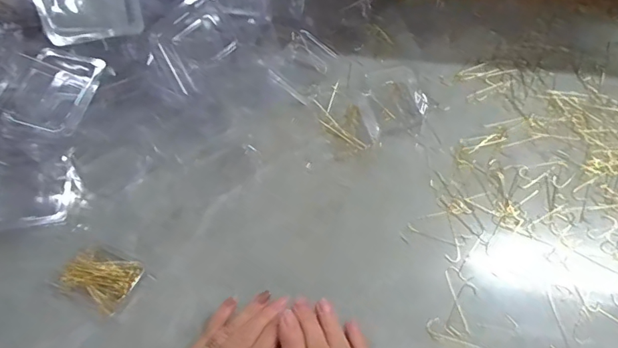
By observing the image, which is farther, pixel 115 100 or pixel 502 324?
pixel 115 100

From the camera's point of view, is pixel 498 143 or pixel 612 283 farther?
pixel 498 143

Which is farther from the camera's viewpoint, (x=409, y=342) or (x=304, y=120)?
(x=304, y=120)

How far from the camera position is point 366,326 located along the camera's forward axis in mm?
417

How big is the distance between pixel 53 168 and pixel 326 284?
322mm

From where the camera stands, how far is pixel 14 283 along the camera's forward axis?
444 mm

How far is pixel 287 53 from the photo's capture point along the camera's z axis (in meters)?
0.58

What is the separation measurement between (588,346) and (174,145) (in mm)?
453

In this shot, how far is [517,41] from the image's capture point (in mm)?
628

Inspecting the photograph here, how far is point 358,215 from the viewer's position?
0.49 meters

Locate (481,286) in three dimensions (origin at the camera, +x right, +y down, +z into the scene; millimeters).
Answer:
(161, 106, 443)

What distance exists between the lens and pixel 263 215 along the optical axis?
0.49 metres

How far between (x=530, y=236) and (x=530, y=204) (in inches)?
1.48

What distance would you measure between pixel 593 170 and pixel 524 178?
0.08 metres

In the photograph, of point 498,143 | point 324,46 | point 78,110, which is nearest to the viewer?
point 78,110

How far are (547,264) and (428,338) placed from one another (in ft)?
0.47

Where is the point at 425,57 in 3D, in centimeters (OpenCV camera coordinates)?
(15.0, -15.1, 61.0)

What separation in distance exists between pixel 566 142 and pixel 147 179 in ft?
1.54

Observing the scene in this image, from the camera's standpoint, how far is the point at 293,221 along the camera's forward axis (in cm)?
48.6

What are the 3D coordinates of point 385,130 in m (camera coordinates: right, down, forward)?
(0.089, -0.051, 0.547)

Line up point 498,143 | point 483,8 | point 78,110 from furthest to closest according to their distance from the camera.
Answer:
point 483,8, point 498,143, point 78,110

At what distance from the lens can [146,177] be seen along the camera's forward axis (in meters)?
0.51

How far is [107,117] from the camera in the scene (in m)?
0.56
